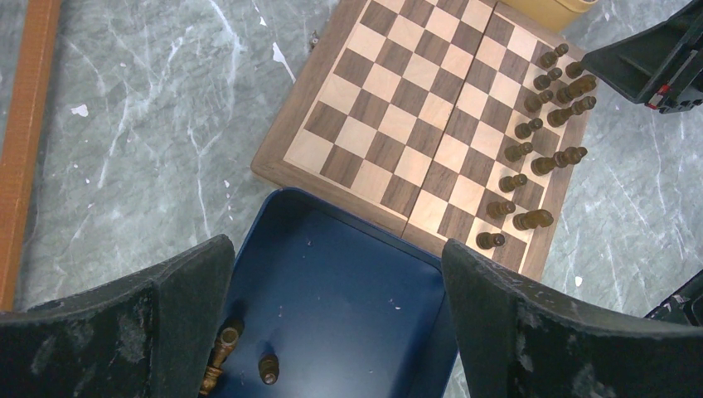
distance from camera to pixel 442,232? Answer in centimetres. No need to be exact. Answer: 32 centimetres
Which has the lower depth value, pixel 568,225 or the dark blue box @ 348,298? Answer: The dark blue box @ 348,298
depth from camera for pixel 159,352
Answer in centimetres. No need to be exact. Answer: 9 centimetres
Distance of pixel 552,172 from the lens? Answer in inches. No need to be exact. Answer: 14 inches
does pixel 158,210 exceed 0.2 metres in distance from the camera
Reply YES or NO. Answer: YES
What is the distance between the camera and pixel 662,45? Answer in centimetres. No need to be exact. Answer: 30 centimetres
